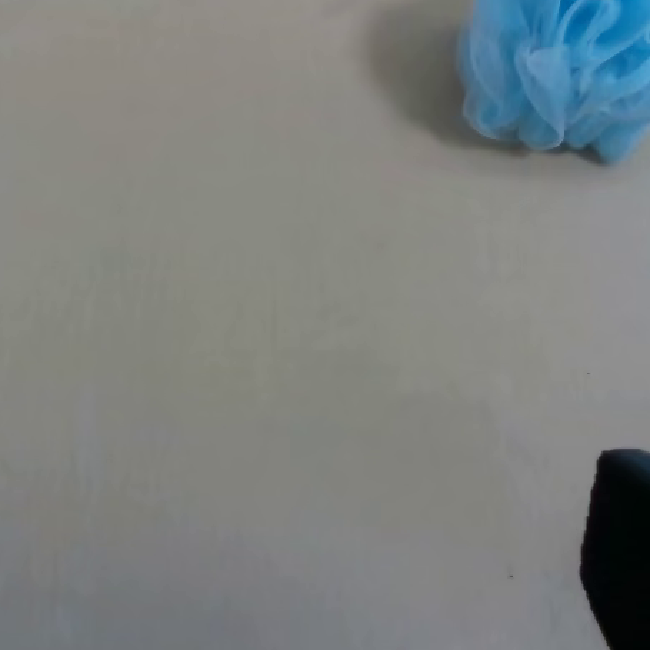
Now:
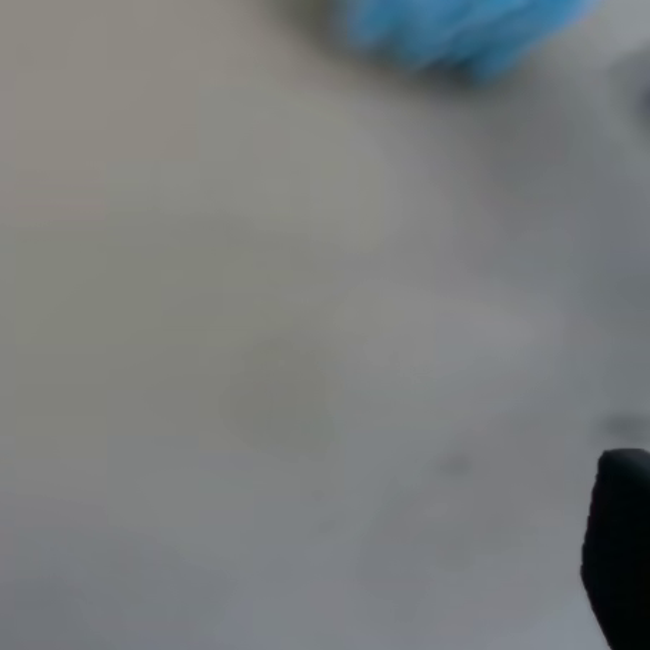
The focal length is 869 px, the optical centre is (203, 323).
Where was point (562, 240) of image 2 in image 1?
out of view
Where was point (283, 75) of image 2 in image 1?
[412, 165]
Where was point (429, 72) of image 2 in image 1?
[553, 158]
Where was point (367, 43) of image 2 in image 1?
[492, 133]
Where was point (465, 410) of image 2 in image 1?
hidden
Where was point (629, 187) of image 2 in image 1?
out of view
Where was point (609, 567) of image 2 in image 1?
on the gripper
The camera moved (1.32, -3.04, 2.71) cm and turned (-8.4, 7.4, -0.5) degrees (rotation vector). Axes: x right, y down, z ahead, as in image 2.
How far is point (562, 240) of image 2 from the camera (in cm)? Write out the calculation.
Same point in image 1: out of view, so can't triangulate
Depth ≈ 45.0 cm
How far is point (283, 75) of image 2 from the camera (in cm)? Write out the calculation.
Same point in image 1: (412, 165)
Lens distortion: small
With the camera's turn undone = (412, 165) rotated by (8.4, -7.4, 0.5) degrees = (304, 35)
Disparity in y = 35 - 75 = -40 px
Pixels from centre = 35 - 323 = -288 px
Depth = (focal length · move down - pixels from centre · move ahead) / disparity = (869 · (-3.04) - (-288) · 2.71) / (-40) = (-2641.76 - (-780.48)) / (-40) = -1861.28 / (-40) = 46.5 cm
